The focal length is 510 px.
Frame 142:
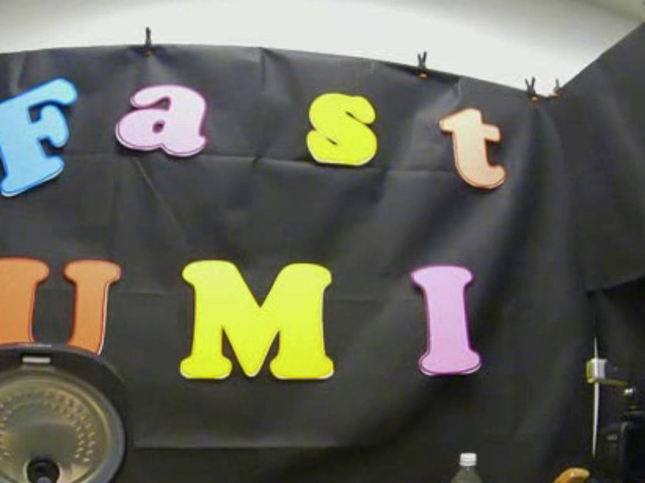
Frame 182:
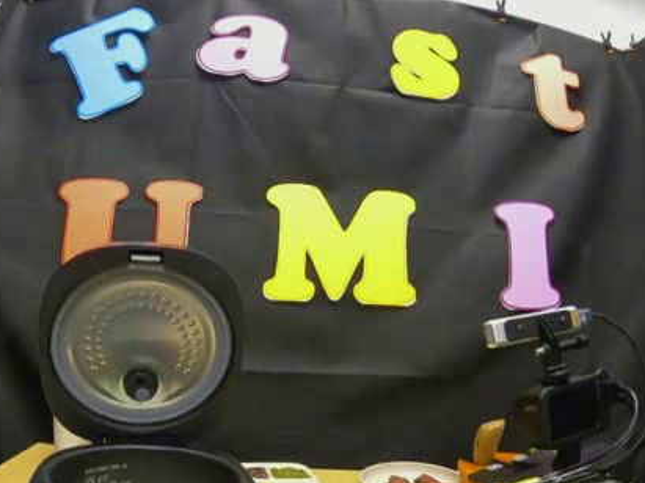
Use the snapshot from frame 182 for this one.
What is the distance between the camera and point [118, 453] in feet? 1.4 ft
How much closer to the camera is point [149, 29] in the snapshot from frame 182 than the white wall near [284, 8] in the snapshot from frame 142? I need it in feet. 1.1 ft
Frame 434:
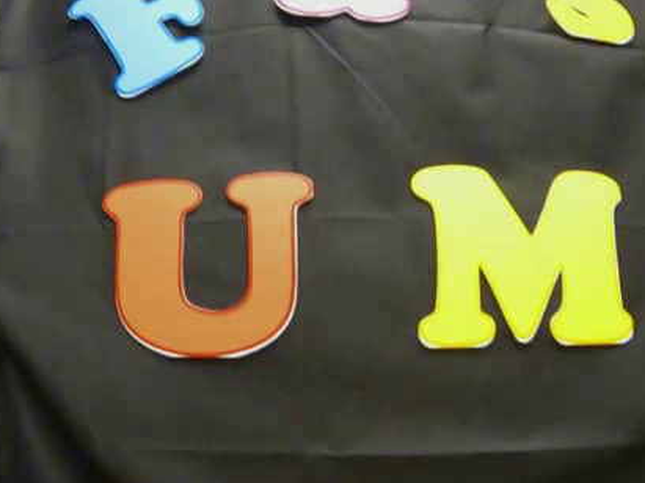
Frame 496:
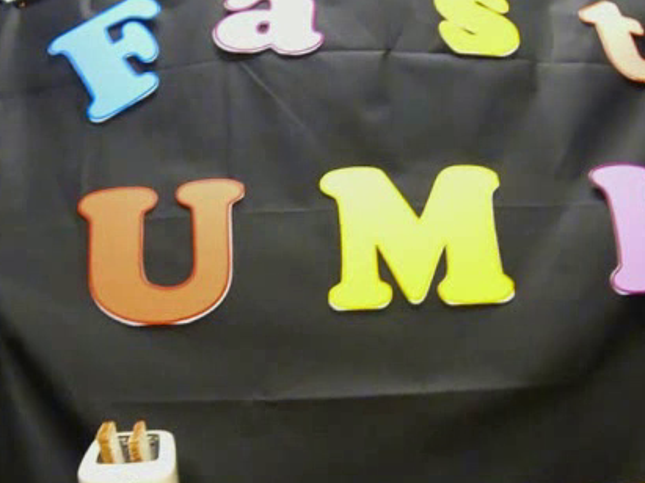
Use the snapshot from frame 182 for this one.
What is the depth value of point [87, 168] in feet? 3.4 ft
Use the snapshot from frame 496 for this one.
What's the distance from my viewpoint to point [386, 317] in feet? 2.8 ft
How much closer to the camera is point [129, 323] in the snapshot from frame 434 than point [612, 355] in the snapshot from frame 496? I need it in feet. 0.5 ft
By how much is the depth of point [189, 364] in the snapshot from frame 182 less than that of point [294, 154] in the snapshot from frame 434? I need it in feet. 0.8 ft
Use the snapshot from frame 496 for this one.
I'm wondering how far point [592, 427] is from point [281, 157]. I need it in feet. 2.7 ft
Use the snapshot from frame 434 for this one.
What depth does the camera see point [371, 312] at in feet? 2.2 ft
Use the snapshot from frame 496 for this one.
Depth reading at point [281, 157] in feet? 3.1 ft
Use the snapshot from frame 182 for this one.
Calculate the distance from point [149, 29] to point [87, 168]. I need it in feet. 1.5 ft
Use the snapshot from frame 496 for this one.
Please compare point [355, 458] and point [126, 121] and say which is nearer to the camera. point [355, 458]
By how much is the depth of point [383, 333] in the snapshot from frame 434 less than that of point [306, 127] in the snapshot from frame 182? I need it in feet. 1.6 ft
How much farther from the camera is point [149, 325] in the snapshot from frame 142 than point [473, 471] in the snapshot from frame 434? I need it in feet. 1.2 ft
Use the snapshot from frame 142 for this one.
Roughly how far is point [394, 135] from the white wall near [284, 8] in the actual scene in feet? 2.0 ft
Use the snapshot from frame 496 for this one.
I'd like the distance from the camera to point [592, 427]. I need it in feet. 2.6 ft
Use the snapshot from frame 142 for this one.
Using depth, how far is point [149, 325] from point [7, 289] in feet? 1.1 ft
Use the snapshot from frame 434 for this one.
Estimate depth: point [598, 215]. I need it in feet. 2.3 ft
